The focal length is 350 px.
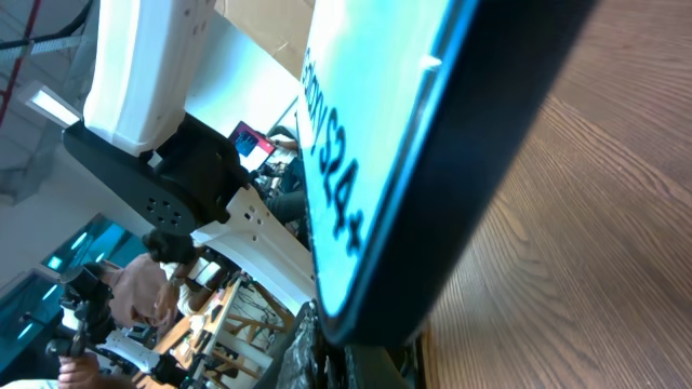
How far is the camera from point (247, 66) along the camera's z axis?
378.0 centimetres

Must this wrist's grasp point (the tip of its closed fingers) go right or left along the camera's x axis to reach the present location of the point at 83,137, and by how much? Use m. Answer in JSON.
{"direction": "left", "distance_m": 0.206}

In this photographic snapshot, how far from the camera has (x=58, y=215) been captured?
445.4 centimetres

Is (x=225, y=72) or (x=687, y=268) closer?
(x=687, y=268)

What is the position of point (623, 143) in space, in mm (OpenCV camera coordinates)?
(371, -66, 459)

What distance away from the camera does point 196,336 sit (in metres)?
1.638

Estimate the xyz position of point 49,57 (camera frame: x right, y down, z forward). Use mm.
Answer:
(-2898, -1334, 3431)

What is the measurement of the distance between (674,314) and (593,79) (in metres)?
0.433

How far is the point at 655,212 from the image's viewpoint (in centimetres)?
37.2

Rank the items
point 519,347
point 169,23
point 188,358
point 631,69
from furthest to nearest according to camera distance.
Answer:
point 188,358 → point 631,69 → point 519,347 → point 169,23

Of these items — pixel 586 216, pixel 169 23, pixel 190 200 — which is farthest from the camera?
pixel 586 216

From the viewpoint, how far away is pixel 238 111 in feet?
13.096

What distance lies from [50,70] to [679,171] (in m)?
4.734

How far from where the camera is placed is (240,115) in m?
4.004

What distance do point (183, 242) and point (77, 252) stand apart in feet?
12.487

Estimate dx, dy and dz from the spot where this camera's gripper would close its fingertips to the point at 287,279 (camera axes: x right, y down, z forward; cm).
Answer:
(-6.0, 5.9, 28.6)

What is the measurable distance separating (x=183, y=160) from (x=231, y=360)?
221.7cm

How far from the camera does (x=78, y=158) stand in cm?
29.0

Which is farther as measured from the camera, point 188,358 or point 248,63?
point 248,63

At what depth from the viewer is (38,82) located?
3503mm

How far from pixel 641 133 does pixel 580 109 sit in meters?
0.133

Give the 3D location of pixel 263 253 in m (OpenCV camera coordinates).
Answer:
(-0.083, 0.063, 0.365)

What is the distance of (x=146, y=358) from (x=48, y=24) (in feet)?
11.661

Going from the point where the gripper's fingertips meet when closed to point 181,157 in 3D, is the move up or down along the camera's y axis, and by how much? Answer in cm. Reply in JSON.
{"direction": "up", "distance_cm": 6.7}

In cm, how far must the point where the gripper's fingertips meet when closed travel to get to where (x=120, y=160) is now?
26.9

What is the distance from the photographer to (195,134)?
1.075 ft

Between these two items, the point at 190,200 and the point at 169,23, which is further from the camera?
the point at 190,200
